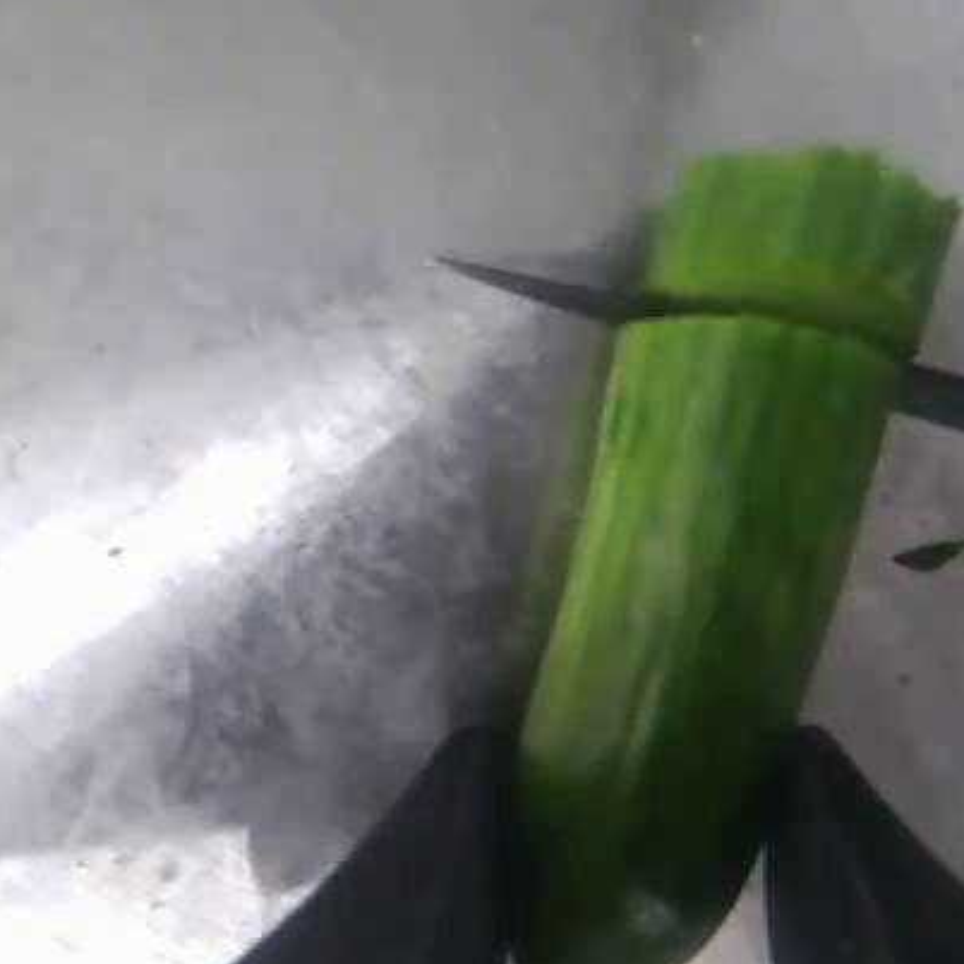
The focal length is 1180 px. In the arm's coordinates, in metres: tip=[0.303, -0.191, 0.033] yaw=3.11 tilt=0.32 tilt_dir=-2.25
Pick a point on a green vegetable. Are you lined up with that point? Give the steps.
Green vegetable: at (699, 629)
Going straight down, the gripper lands at: (637, 815)
Gap right in the image ≈ 0.001 m
Gap up in the image ≈ 0.023 m
Image right, in the arm's axes = (cos(yaw), sin(yaw)) = (cos(3.11), sin(3.11)) = (-1.000, 0.032)
Image up, in the arm's axes = (-sin(yaw), cos(yaw)) = (-0.032, -1.000)
Move = gap right · image right + gap up · image up = 0.001 · (-1.000, 0.032) + 0.023 · (-0.032, -1.000) = (-0.002, -0.023) m
Goal = tip + move = (0.303, -0.191) + (-0.002, -0.023) = (0.301, -0.214) m
Length of the move = √((-0.002)² + (-0.023)²) = 0.023 m
Lined up (within 0.02 m)? 0.023 ≥ 0.02, so no
